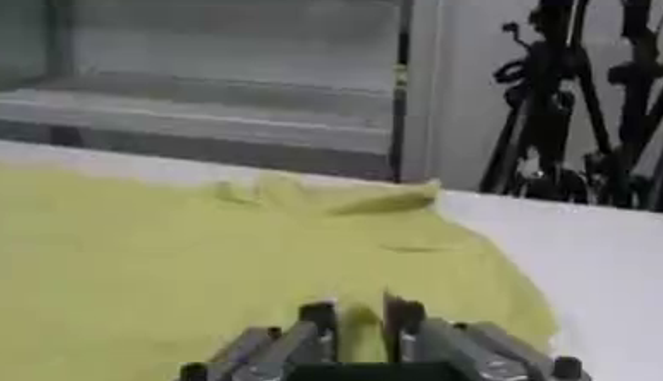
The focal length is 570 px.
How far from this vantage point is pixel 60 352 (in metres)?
0.26

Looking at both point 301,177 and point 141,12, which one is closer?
point 301,177

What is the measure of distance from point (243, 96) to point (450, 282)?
3.135 ft

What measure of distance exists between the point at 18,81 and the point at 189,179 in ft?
3.53

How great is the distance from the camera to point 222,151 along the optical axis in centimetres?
140.9

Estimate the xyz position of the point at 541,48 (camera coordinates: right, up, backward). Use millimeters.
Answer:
(361, 243, -965)

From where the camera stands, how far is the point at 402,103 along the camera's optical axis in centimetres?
82.8

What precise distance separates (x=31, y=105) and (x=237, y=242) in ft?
3.08

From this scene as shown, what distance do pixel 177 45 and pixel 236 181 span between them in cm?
102.3

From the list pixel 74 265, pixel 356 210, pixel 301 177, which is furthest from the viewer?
pixel 301 177

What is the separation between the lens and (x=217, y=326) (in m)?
0.28

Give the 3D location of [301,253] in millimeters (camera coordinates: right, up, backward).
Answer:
(-19, -40, -363)

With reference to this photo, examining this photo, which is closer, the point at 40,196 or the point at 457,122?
the point at 40,196

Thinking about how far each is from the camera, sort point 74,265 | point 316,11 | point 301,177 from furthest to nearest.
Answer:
point 316,11 > point 301,177 > point 74,265

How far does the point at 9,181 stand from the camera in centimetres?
47.6

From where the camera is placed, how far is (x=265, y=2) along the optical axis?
1313mm

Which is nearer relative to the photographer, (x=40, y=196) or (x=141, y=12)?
(x=40, y=196)

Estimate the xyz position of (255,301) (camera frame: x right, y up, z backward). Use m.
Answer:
(-0.041, -0.060, -0.309)

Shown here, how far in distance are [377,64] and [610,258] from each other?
97.9cm

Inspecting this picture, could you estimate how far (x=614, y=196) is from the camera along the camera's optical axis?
39.56 inches

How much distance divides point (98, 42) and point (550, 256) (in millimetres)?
1371

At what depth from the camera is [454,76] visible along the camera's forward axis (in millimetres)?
1380

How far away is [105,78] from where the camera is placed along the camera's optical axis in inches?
55.41
